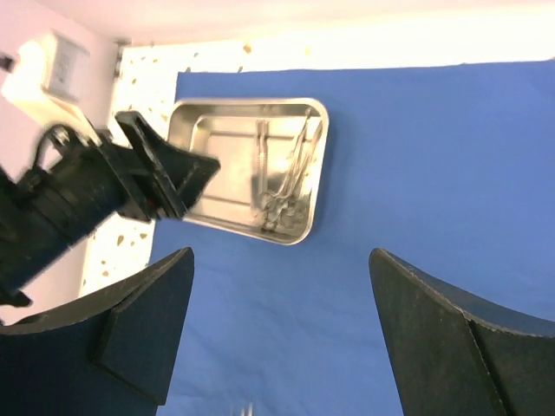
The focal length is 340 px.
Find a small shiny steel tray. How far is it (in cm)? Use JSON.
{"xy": [266, 142], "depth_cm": 44.9}
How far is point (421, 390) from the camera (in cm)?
9.4
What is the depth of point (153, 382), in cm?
10.2
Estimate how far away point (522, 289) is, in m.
0.31
